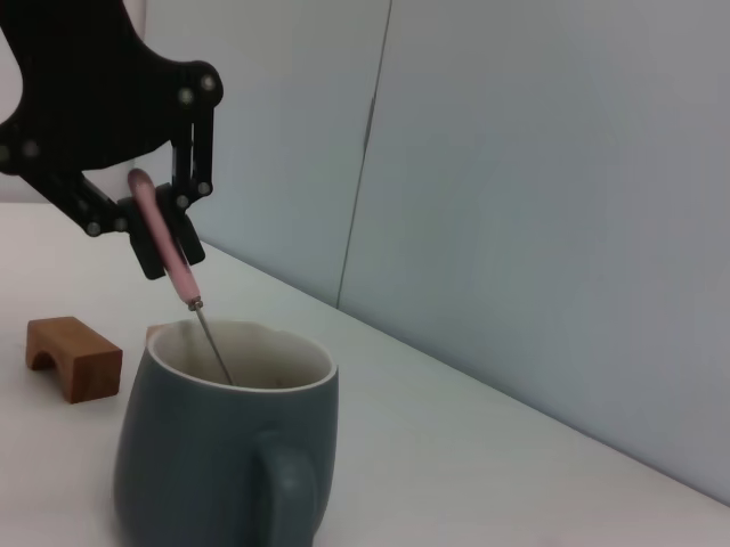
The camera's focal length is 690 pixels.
I want to know how far the point at (251, 233) is from the camera. Give it in inches. No need to be exact.
30
cup visible?
Yep
Is the point at (668, 129) nearer than 14 inches to the camera or not?
Nope
